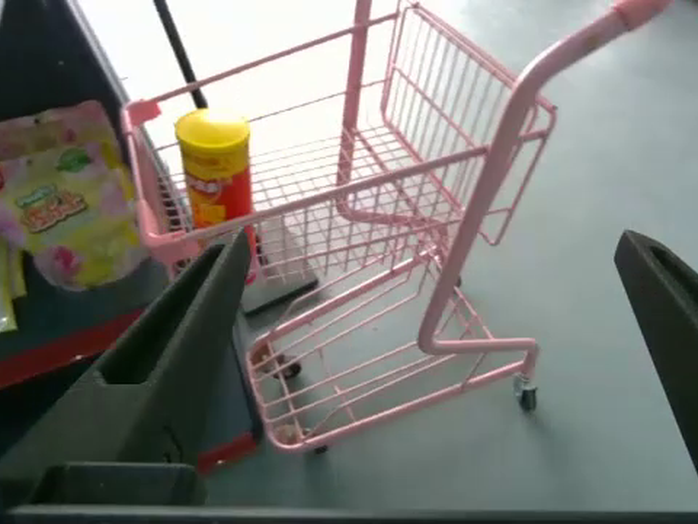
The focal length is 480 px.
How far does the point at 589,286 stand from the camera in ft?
4.231

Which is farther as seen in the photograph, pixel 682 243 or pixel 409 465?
pixel 682 243

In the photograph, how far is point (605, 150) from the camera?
1.661 metres

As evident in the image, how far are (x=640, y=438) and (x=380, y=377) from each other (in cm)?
60.4

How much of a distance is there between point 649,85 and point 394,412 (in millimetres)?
1877

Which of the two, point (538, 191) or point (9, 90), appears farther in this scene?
point (538, 191)

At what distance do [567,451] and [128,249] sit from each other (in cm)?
95.6

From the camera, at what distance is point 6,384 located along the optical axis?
0.707 m

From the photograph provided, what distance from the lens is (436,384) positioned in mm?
1126

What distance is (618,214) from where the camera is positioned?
4.781 feet

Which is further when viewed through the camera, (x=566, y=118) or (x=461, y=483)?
(x=566, y=118)

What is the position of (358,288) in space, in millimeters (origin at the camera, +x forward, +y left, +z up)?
(1171, -26, -66)

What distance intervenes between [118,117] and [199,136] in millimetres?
440

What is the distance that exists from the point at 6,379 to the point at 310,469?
587 mm

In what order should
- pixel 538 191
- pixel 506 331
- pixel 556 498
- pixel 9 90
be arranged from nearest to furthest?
pixel 9 90 < pixel 556 498 < pixel 506 331 < pixel 538 191

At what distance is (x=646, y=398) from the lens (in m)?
1.067

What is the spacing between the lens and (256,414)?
1.021 meters

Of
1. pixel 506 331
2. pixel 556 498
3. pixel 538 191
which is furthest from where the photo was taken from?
pixel 538 191

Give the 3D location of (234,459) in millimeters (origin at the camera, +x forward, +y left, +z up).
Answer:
(1068, 246, -430)

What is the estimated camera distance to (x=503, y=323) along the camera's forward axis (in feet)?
4.057

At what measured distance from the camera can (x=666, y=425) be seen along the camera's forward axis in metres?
1.018

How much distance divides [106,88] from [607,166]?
1.533 meters

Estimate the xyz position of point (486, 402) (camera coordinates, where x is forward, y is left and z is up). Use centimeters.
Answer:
(110.2, -32.5, -33.2)
